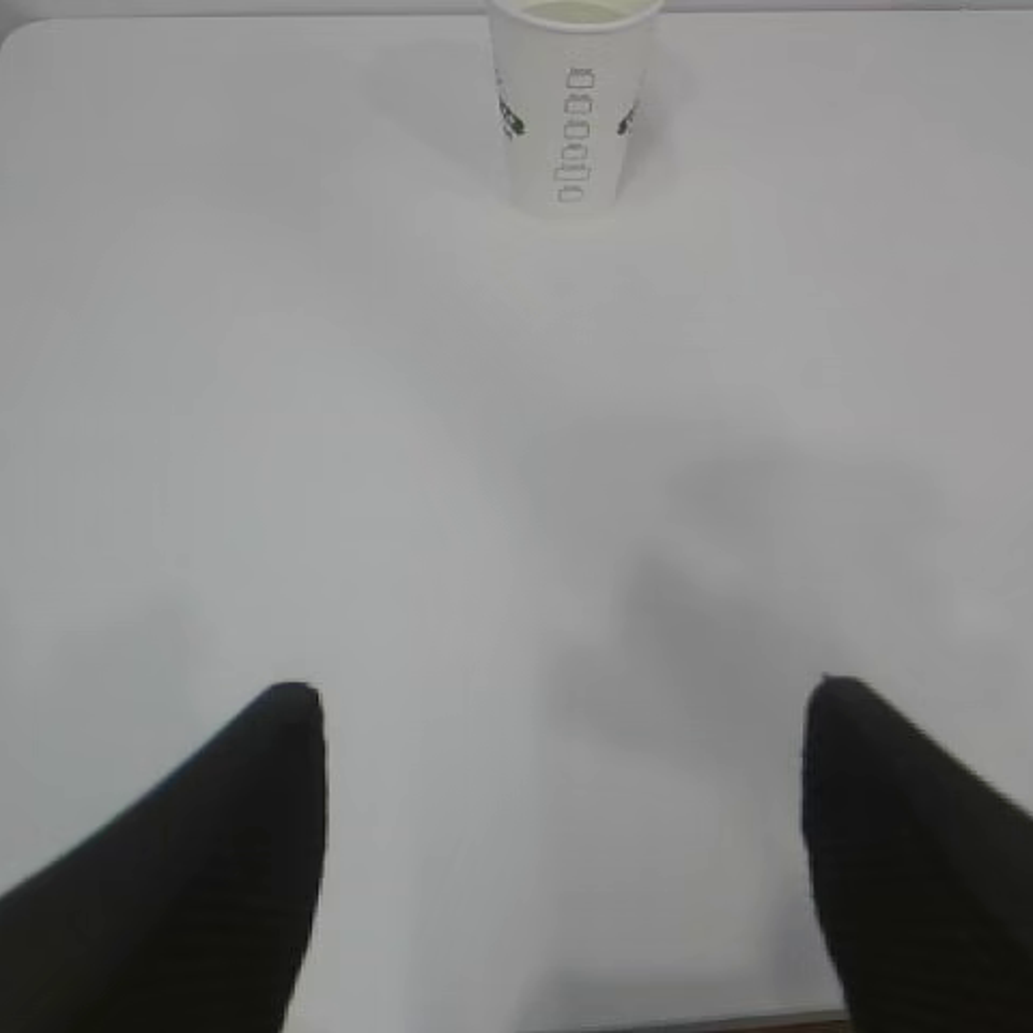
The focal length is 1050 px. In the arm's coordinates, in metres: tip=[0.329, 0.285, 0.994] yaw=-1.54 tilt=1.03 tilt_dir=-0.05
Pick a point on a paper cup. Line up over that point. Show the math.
Paper cup: pixel (569, 54)
Spot straight below the gripper: below the image
Offset right in the image ≈ 0.013 m
Offset up in the image ≈ 0.312 m
Image right, in the arm's axes = (cos(yaw), sin(yaw)) = (cos(-1.54), sin(-1.54)) = (0.031, -1.000)
Image up, in the arm's axes = (-sin(yaw), cos(yaw)) = (1.000, 0.031)
Move = offset right * image right + offset up * image up = 0.013 * (0.031, -1.000) + 0.312 * (1.000, 0.031) = (0.312, -0.003) m
Target = tip + move = (0.329, 0.285) + (0.312, -0.003) = (0.641, 0.282) m
Length of the move = sqrt(0.312^2 + (-0.003)^2) = 0.312 m
Lined up before the move (within 0.02 m)? 0.312 >= 0.02, so no
